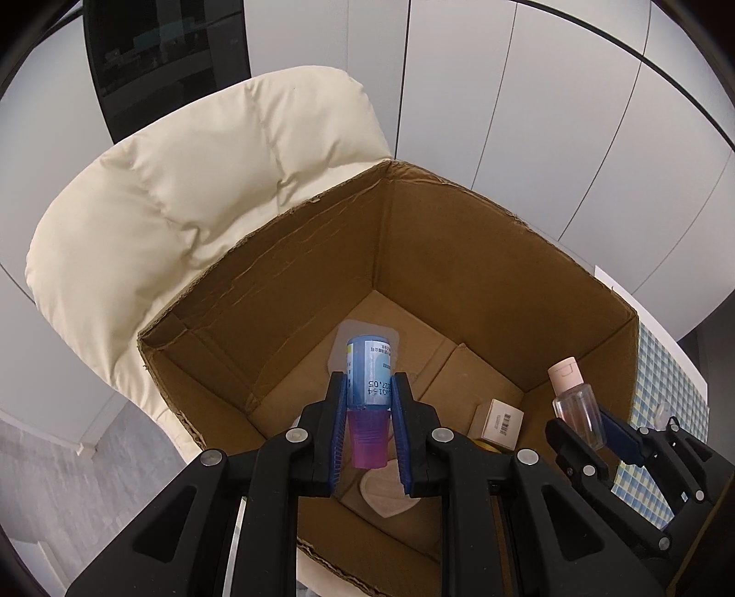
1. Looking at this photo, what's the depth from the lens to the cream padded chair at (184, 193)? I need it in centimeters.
It's 24.2 centimeters away.
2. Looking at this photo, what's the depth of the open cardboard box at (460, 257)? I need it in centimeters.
It's 28.8 centimeters away.
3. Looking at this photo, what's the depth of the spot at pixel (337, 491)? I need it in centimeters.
It's 27.4 centimeters away.
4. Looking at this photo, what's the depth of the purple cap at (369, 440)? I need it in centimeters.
It's 11.1 centimeters away.
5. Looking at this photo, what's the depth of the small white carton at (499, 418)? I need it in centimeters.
It's 28.8 centimeters away.
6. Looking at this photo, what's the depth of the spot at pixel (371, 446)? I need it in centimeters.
It's 11.1 centimeters away.
